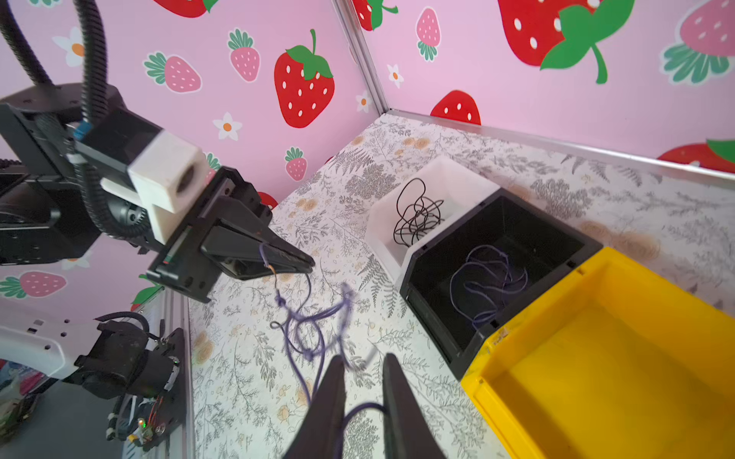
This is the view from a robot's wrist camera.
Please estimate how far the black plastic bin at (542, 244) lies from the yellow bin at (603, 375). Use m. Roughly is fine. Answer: About 0.13 m
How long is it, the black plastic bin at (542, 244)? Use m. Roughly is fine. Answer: About 0.18 m
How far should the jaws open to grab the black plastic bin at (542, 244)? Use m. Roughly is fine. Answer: About 0.12 m
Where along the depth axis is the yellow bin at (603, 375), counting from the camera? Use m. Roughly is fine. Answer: About 0.24 m
